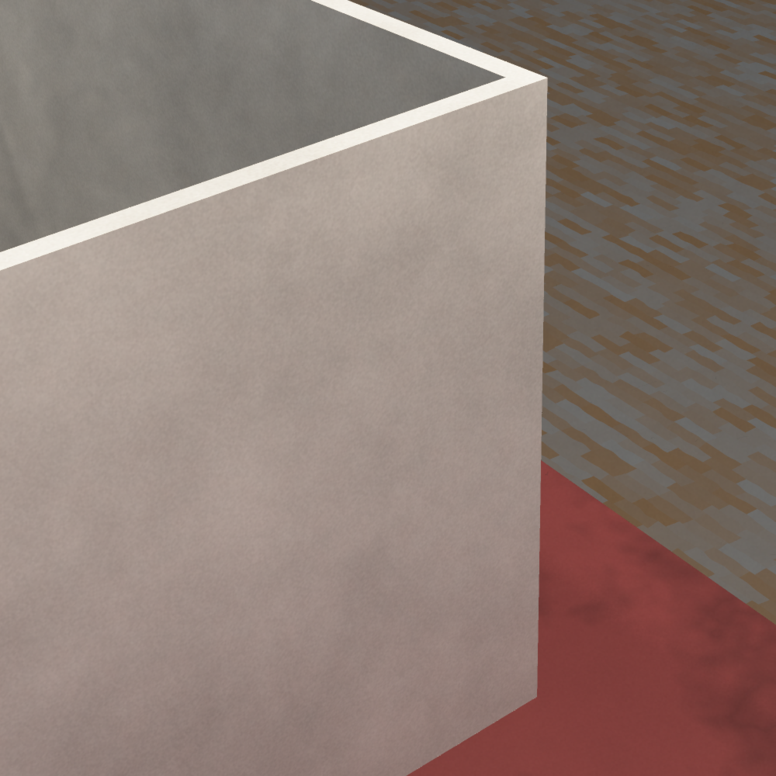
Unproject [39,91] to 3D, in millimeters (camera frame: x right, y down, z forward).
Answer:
(-109, -92, 548)

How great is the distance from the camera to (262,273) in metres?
0.339

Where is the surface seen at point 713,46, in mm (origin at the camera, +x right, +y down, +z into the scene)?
(632, -662, 3414)

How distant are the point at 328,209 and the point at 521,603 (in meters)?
0.136

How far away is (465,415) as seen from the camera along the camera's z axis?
0.394 m

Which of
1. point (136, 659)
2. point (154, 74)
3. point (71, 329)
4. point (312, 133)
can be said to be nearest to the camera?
point (71, 329)

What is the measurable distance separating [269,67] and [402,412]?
10.9 cm

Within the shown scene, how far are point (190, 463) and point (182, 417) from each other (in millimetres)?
11

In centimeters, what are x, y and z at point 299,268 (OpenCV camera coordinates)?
(-1.7, -2.3, 34.5)

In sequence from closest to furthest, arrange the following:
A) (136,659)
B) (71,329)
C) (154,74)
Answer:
(71,329) → (136,659) → (154,74)

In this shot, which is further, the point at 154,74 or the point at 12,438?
the point at 154,74

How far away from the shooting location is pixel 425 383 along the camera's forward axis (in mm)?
382

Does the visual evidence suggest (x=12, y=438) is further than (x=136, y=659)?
No

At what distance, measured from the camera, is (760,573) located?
199.4 cm

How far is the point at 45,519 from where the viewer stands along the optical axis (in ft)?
1.078

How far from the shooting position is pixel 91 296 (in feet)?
1.034

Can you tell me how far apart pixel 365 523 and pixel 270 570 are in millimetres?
26

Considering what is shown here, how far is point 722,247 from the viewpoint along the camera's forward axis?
2688 millimetres

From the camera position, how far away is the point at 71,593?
1.115ft

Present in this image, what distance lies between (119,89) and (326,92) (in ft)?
0.342

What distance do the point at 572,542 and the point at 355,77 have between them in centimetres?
16.7

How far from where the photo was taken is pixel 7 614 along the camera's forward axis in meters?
0.332

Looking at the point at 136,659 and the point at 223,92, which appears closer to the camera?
the point at 136,659
